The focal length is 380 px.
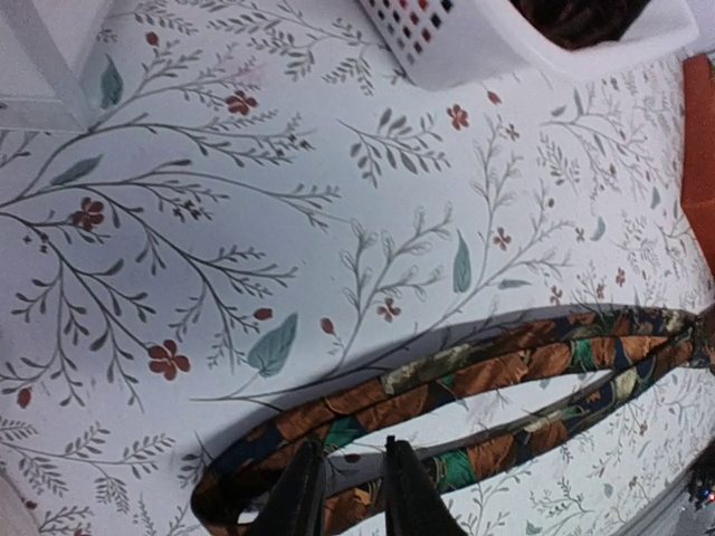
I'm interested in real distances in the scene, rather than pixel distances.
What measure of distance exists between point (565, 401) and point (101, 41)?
37.0cm

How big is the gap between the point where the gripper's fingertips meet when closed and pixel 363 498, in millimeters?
107

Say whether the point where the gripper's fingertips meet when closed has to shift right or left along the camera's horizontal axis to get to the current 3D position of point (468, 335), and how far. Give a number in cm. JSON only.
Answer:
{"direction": "right", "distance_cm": 6.5}

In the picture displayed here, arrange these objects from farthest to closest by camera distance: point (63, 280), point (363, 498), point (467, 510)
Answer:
point (467, 510) > point (363, 498) > point (63, 280)

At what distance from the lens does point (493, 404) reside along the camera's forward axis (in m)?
0.211

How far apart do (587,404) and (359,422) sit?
0.595 ft

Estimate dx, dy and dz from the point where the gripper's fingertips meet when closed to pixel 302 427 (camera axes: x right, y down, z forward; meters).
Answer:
(-0.024, 0.024, 0.070)

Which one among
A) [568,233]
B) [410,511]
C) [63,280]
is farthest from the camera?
[568,233]

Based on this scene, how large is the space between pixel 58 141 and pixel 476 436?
278 mm

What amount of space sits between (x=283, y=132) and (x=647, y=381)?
0.356 metres

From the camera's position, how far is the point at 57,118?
13.3cm

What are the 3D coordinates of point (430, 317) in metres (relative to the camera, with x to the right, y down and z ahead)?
(0.041, 0.029, 0.199)

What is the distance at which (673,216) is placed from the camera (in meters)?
0.320

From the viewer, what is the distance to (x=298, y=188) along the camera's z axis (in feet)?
0.587

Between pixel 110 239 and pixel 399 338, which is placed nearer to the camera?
pixel 110 239

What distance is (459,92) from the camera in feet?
0.714

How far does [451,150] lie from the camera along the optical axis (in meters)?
0.212

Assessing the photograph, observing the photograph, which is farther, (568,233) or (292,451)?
(568,233)

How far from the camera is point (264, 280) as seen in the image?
0.170 m

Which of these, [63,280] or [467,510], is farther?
[467,510]

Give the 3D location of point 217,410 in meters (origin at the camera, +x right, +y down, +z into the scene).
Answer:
(-0.063, 0.068, 0.158)

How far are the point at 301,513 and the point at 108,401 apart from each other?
0.127 meters

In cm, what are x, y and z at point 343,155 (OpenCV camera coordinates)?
(-0.5, -5.4, 18.8)

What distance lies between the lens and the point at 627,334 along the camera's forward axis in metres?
0.261

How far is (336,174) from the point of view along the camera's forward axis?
186 mm

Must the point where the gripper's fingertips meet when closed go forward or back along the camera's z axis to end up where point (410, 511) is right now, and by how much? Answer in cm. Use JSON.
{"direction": "back", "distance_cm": 3.2}

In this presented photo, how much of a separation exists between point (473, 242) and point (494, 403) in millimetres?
99
